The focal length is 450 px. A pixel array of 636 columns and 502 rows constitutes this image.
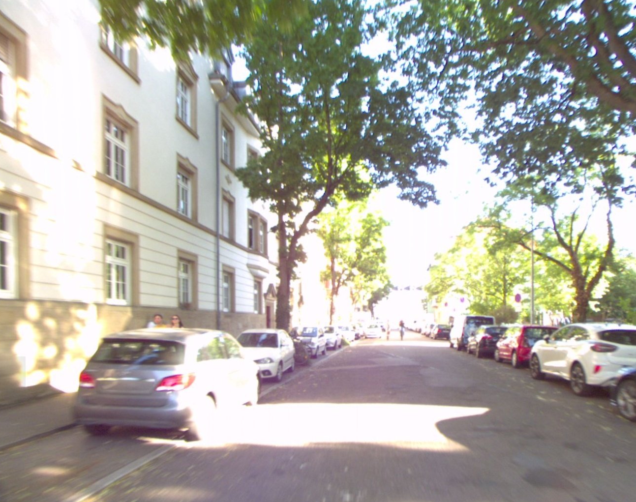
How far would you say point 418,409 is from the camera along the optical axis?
7.80 meters

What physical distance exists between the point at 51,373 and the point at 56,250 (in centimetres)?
257

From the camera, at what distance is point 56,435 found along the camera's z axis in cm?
652

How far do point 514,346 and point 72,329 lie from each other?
41.6 ft

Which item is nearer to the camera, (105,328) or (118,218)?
(105,328)

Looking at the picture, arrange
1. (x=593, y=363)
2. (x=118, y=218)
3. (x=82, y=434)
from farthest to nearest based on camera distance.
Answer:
(x=118, y=218) > (x=593, y=363) > (x=82, y=434)

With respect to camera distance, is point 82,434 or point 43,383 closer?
point 82,434

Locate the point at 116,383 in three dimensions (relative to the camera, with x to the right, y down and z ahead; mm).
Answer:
(-2561, 1705, 5662)

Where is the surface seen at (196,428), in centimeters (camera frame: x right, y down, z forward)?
(-164, 240, 585)

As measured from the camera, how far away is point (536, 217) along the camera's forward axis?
921 inches

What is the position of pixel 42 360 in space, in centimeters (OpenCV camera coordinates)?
(-545, 221, 894)

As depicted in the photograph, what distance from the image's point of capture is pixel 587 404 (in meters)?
8.14

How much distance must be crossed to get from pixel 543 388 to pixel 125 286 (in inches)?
438

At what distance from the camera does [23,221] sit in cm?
904

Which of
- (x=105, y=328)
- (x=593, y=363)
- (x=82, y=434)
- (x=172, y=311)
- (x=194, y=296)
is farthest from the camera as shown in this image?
(x=194, y=296)

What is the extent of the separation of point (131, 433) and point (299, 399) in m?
4.77

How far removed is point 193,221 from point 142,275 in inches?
160

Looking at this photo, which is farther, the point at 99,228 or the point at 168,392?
the point at 99,228

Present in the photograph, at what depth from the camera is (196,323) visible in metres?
15.8

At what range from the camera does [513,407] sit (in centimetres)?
777

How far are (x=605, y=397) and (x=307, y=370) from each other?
30.7ft

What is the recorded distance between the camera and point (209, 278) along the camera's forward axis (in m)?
17.3

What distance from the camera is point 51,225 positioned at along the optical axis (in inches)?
384
